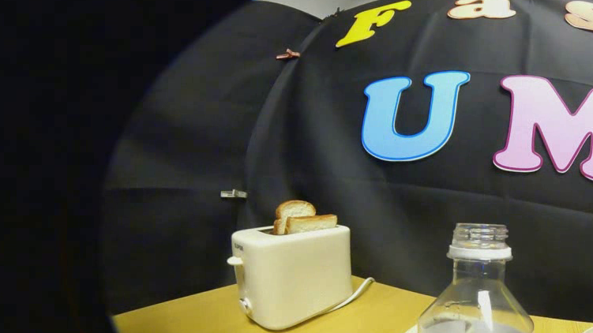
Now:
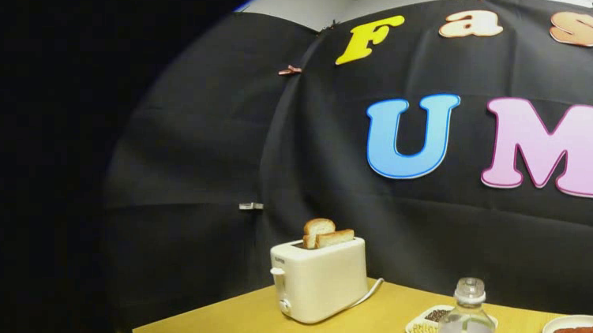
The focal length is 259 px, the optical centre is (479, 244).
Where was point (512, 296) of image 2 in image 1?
[531, 300]
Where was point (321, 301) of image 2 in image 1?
[291, 302]
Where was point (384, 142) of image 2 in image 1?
[381, 121]
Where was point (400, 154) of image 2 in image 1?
[399, 134]
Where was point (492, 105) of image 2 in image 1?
[506, 82]
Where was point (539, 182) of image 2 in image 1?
[561, 167]
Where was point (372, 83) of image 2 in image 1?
[372, 63]
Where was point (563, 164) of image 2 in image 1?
[588, 147]
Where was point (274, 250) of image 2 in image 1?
[235, 235]
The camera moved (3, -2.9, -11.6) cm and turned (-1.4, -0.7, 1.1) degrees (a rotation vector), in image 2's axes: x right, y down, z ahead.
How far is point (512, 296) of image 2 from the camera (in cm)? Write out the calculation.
Match in image 1: (531, 300)
Lens distortion: too large to triangulate
Depth by eye ≈ 70.5 cm
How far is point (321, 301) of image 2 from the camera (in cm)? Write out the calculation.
Match in image 1: (291, 302)
Lens distortion: too large to triangulate
Depth by eye ≈ 43.4 cm
